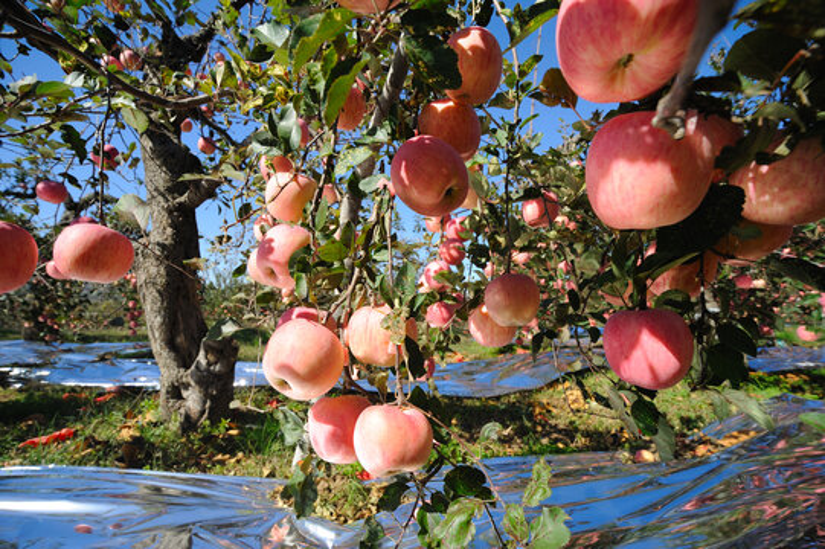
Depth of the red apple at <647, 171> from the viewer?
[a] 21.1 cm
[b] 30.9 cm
[b] 30.9 cm
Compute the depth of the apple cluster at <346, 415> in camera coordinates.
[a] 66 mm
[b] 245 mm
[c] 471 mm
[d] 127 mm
[c] 471 mm
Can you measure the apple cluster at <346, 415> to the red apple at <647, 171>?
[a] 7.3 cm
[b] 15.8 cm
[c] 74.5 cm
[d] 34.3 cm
[d] 34.3 cm
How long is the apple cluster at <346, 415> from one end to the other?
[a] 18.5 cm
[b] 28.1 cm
[a] 18.5 cm
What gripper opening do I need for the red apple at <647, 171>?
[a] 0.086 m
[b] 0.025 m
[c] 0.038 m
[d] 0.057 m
[a] 0.086 m
